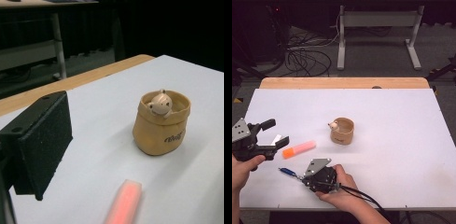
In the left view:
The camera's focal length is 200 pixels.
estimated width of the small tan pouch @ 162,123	7.5 cm
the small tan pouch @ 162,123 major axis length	11.0 cm
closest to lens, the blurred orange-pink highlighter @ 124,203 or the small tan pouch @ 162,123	the blurred orange-pink highlighter
